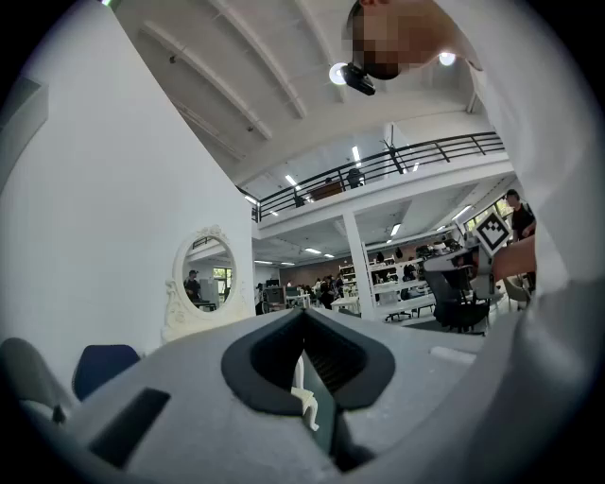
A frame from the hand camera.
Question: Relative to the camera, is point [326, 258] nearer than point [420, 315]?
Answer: Nope

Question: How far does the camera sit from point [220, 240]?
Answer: 111 cm

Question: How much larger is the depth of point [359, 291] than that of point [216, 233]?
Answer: 145 cm

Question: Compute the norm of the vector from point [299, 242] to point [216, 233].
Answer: 437 cm

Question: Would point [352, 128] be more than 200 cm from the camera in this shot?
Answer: Yep

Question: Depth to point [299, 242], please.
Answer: 540 cm

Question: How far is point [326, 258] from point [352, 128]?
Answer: 551 cm

